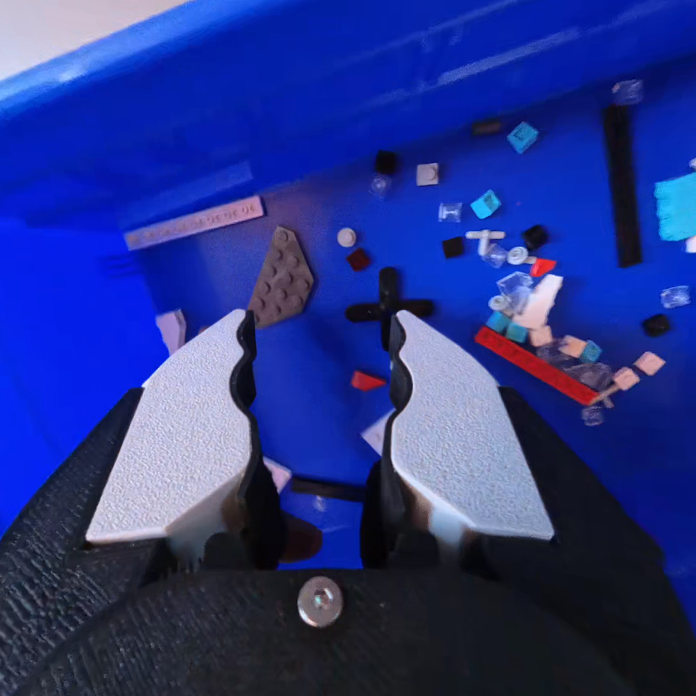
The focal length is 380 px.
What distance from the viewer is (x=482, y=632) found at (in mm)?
48

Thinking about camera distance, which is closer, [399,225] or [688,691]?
[688,691]

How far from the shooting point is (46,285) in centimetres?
12.3

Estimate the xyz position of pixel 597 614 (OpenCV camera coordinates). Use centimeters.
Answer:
(3.4, 3.6, 5.4)

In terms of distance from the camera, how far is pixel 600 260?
0.560 feet

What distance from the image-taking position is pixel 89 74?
0.208 feet

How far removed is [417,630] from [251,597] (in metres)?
0.022

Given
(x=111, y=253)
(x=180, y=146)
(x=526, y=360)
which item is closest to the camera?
(x=180, y=146)

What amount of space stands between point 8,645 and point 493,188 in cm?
18.9

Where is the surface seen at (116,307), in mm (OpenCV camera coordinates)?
(-98, -17, 152)

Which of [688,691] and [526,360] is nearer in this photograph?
[688,691]

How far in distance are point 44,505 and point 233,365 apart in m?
0.047

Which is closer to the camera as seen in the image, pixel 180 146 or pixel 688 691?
pixel 688 691

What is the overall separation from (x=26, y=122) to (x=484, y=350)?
0.177 meters

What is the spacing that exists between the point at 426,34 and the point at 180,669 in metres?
0.119

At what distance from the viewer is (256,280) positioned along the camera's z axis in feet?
0.569

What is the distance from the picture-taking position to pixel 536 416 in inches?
3.39

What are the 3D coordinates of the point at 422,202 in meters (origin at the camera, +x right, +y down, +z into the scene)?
(0.032, -0.063, 0.163)

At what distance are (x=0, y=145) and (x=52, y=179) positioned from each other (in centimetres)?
2.1

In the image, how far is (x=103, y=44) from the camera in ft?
0.203

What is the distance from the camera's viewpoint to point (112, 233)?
0.157 m

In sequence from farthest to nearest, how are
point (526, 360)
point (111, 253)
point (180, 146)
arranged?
1. point (526, 360)
2. point (111, 253)
3. point (180, 146)

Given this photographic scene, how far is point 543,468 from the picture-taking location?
74 mm
